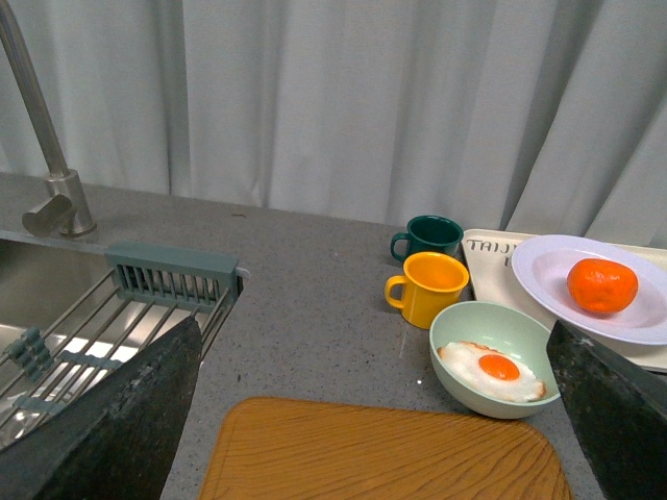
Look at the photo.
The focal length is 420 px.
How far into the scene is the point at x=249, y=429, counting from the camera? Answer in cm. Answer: 36.2cm.
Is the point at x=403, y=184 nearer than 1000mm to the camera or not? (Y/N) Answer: Y
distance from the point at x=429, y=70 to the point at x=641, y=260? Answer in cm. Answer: It comes to 42.4cm.
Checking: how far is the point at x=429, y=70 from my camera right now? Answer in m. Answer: It's roughly 0.574m from the lens.
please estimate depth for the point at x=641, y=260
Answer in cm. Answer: Around 61.7cm.
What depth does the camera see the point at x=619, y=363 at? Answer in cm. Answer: It's 8.2cm away.
